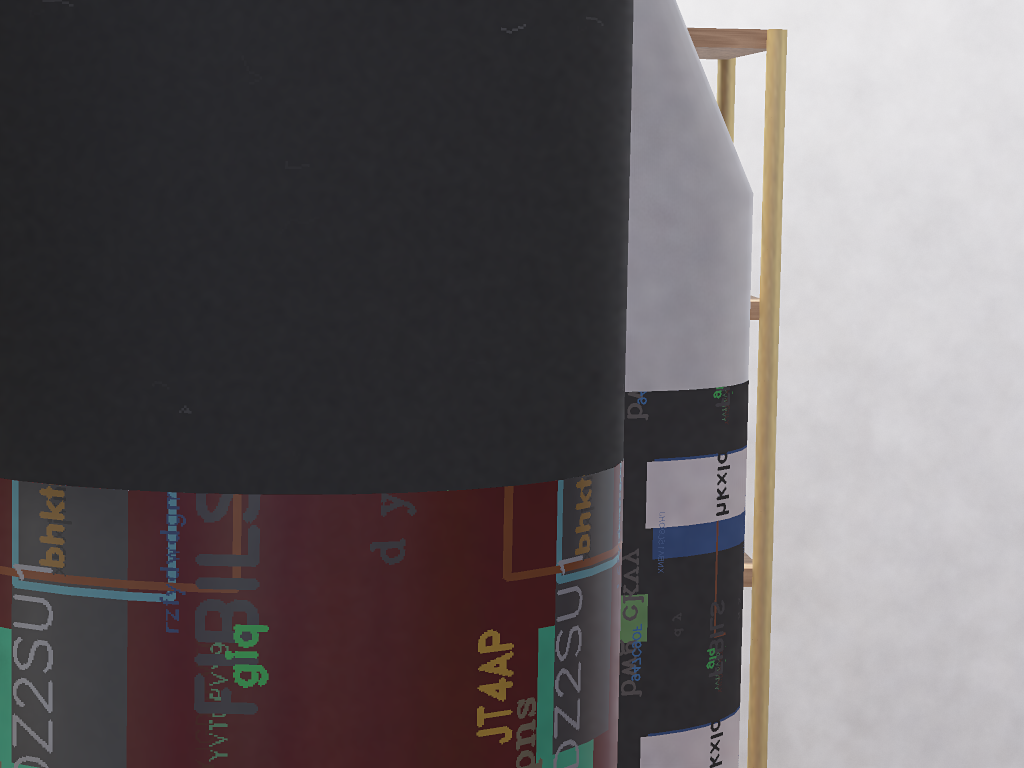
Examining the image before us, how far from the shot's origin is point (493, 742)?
30.2cm

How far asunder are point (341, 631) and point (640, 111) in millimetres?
211

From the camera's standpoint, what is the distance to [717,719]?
0.501m

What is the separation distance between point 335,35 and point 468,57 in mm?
16

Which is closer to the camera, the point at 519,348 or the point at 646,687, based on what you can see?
the point at 519,348

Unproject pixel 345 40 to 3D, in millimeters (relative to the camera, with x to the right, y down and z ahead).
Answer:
(-18, -37, 286)

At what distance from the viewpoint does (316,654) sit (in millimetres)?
292

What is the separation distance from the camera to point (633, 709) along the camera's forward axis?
1.596 feet

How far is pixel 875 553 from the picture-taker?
2553 millimetres

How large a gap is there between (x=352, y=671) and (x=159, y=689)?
0.070 feet

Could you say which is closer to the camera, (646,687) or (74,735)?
(74,735)

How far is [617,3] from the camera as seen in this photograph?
1.029 ft

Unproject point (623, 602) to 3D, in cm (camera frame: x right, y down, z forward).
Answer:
(2.0, 4.0, 48.4)

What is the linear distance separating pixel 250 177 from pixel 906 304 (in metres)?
2.284

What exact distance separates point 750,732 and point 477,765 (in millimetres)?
1740

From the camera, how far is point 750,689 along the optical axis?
2.015 meters

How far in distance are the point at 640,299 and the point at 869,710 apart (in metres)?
2.137

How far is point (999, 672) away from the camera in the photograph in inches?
101.27

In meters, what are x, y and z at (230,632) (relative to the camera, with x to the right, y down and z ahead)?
(-0.031, 0.027, 0.290)

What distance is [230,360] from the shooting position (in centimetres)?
28.8
